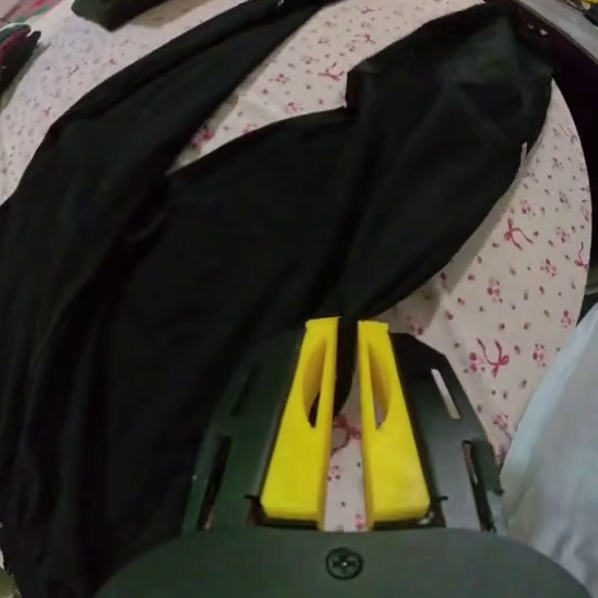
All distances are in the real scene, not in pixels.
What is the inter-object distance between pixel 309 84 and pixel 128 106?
192 mm

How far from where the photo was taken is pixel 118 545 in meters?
0.18

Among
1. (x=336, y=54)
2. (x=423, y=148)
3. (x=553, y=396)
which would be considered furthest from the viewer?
(x=336, y=54)

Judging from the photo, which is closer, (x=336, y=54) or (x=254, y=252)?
(x=254, y=252)

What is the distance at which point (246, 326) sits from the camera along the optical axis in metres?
0.22

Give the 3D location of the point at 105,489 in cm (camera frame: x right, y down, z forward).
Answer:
(-15.8, 14.2, 18.7)

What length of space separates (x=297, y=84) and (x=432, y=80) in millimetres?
144

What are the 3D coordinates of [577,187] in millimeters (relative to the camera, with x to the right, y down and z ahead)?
(310, -139, 244)

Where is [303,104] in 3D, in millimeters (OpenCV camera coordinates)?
(-1, -190, 269)

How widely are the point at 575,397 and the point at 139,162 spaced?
0.41 meters

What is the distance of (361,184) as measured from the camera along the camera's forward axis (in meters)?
0.23

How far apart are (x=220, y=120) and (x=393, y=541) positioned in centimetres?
32.7

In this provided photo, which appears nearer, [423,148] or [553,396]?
[553,396]

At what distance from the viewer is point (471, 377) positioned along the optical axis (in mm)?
206

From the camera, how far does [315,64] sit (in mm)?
285

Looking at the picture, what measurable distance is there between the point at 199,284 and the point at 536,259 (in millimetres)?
291

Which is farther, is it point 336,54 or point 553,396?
point 336,54

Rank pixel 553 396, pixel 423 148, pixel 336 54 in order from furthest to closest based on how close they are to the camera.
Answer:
pixel 336 54
pixel 423 148
pixel 553 396

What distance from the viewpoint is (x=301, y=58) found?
28.9cm

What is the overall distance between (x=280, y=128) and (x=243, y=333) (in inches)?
7.20

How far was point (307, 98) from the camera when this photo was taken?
271 mm

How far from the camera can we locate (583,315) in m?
0.21

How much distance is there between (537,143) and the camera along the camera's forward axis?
0.26 m
